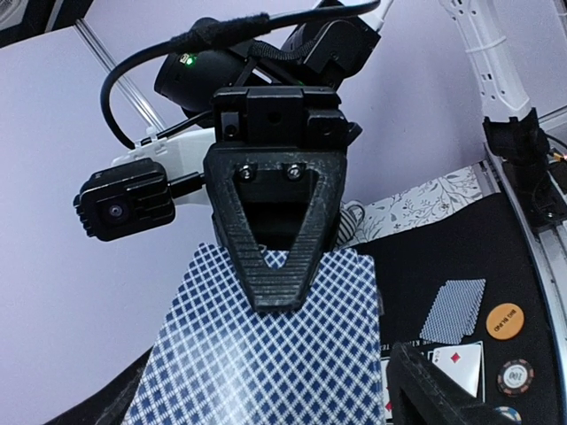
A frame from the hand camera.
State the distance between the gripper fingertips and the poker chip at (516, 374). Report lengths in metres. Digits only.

0.295

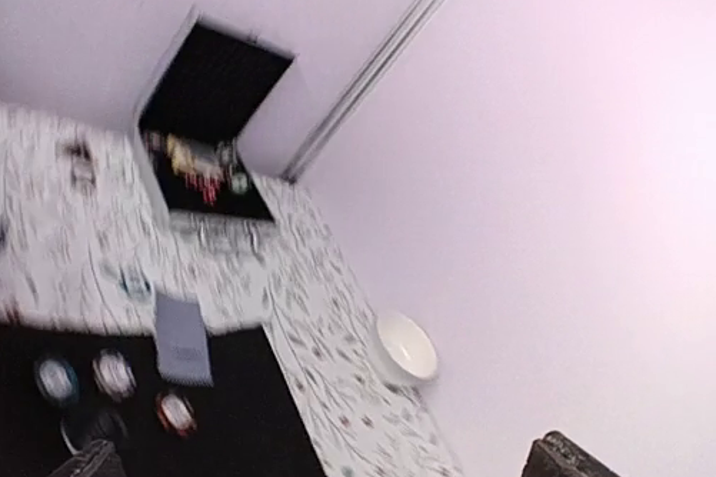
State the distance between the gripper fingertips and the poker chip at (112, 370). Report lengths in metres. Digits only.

0.427

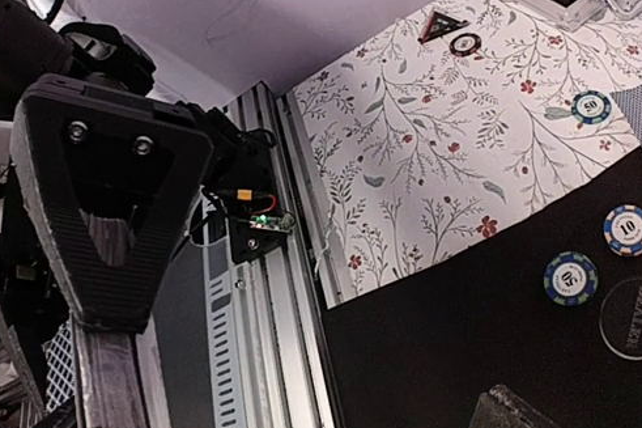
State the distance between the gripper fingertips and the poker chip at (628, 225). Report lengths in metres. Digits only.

0.313

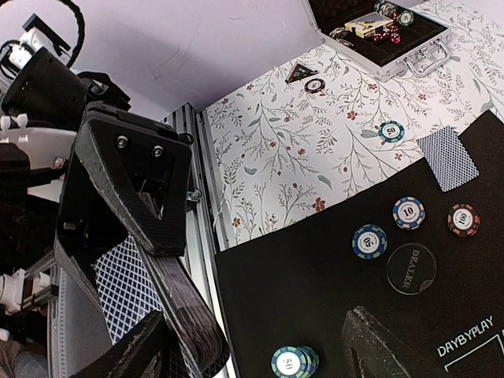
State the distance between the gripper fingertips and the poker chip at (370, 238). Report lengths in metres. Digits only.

0.244

